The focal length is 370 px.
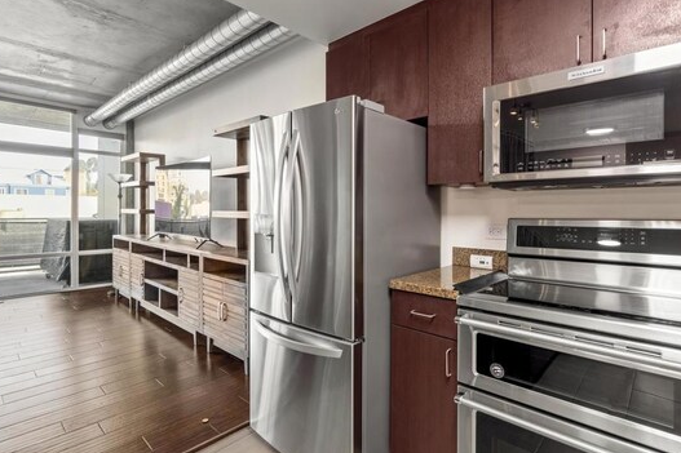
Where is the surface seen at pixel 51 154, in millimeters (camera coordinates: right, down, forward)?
(-4684, -1181, 6103)

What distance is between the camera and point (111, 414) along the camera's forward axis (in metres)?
2.49

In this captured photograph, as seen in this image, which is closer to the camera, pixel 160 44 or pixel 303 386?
pixel 303 386

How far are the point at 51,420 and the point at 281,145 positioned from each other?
7.57 feet

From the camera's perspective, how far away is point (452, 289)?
5.35 ft

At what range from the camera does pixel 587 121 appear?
4.87 feet

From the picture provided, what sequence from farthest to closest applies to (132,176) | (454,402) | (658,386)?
(132,176) → (454,402) → (658,386)

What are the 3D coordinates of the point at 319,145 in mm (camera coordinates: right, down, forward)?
(-100, -405, 1815)

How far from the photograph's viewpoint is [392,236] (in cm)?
191

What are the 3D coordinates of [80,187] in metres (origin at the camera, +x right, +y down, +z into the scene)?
(-4.37, -0.66, 6.34)

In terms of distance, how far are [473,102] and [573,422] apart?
1464 mm

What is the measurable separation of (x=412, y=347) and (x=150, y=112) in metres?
6.24

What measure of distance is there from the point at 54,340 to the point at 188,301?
142cm

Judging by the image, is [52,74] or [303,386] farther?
[52,74]

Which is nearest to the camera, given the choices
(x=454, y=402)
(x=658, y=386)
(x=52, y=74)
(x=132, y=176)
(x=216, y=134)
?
(x=658, y=386)

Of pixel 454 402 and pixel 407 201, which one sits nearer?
pixel 454 402

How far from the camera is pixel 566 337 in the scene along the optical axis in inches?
51.6

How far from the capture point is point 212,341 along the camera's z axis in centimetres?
362

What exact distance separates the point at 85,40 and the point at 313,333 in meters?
4.04

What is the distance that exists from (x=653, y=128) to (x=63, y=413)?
11.7 ft

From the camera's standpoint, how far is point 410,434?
1820mm

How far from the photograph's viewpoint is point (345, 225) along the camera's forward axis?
173 cm

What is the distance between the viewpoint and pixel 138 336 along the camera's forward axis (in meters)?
4.02
